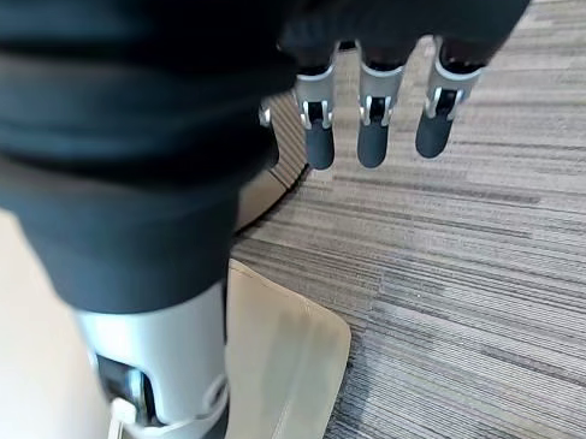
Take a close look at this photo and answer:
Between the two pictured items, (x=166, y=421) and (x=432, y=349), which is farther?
(x=432, y=349)

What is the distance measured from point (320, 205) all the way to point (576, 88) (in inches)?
19.65

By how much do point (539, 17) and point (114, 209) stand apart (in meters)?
0.946

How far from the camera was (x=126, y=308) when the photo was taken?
0.062m

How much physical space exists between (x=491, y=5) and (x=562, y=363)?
62.4 centimetres

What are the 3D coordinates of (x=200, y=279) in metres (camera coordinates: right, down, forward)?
(-0.015, 0.010, 0.061)

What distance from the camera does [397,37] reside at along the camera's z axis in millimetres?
86

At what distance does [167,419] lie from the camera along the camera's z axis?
0.091m

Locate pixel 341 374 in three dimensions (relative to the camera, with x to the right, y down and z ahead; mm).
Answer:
(82, 265, 633)

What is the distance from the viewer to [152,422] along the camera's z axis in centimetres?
9.1

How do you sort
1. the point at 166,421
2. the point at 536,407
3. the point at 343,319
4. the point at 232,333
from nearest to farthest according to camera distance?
1. the point at 166,421
2. the point at 232,333
3. the point at 536,407
4. the point at 343,319

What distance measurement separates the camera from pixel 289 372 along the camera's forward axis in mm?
501

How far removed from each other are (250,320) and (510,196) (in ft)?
1.636

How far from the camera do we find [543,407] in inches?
20.56

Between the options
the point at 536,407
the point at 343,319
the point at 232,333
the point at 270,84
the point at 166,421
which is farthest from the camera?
the point at 343,319

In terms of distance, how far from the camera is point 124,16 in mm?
38

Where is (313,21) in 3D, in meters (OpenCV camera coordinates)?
(0.004, -0.037, 0.074)

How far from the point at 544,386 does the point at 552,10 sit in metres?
0.692

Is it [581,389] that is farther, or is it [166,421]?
[581,389]

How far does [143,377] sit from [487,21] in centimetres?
10.0

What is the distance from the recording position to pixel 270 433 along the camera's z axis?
469mm

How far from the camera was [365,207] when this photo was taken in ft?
2.488
